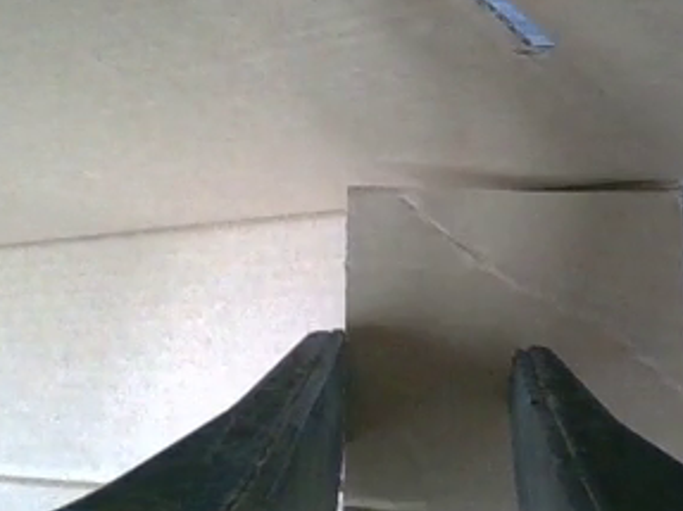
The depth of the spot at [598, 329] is 15.0 cm.
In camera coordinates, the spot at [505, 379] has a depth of 15.3 cm.
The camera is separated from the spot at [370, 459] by 15.7 cm.
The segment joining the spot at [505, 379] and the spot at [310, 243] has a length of 6.4 cm.
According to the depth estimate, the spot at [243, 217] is 20.5 cm from the camera.
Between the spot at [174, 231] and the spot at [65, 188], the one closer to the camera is the spot at [65, 188].
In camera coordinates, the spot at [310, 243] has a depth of 20.2 cm.
